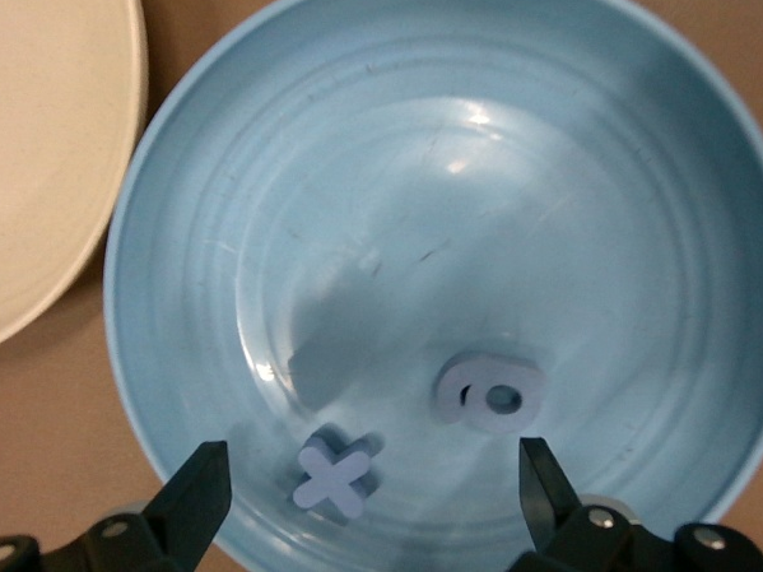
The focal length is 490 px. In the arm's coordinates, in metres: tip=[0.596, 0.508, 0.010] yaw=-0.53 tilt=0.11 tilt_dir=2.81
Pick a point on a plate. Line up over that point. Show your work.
Plate: at (431, 164)
Where the gripper would land: (377, 436)
Gap right in the image ≈ 0.019 m
Gap up in the image ≈ 0.092 m
Image right, in the arm's axes = (cos(yaw), sin(yaw)) = (cos(-0.53), sin(-0.53)) = (0.863, -0.506)
Image up, in the arm's axes = (-sin(yaw), cos(yaw)) = (0.506, 0.863)
Move = gap right * image right + gap up * image up = 0.019 * (0.863, -0.506) + 0.092 * (0.506, 0.863) = (0.063, 0.070) m
Goal = tip + move = (0.596, 0.508) + (0.063, 0.070) = (0.659, 0.578) m
Distance to move = sqrt(0.063^2 + 0.070^2) = 0.094 m
Already lined up (within 0.02 m)? 0.094 >= 0.02, so no
